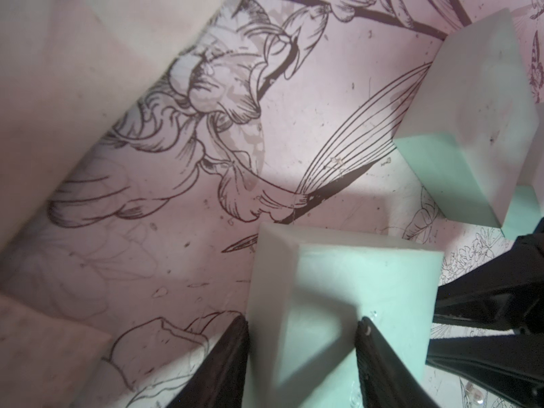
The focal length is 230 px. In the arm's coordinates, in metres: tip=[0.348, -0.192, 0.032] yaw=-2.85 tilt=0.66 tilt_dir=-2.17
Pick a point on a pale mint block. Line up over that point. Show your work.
Pale mint block: pixel (464, 141)
Where the gripper would land: (303, 329)
Gap right in the picture: about 0.090 m
Gap up in the picture: about 0.077 m
Picture right, in the arm's axes = (cos(yaw), sin(yaw)) = (cos(-2.85), sin(-2.85)) = (-0.958, -0.287)
Picture up, in the arm's axes = (-sin(yaw), cos(yaw)) = (0.287, -0.958)
Move = gap right * picture right + gap up * picture up = 0.090 * (-0.958, -0.287) + 0.077 * (0.287, -0.958) = (-0.064, -0.100) m
New position = tip + move = (0.348, -0.192) + (-0.064, -0.100) = (0.284, -0.292) m
Distance to move = sqrt((-0.064)^2 + (-0.100)^2) = 0.119 m
Lined up already (within 0.02 m)? 0.119 >= 0.02, so no
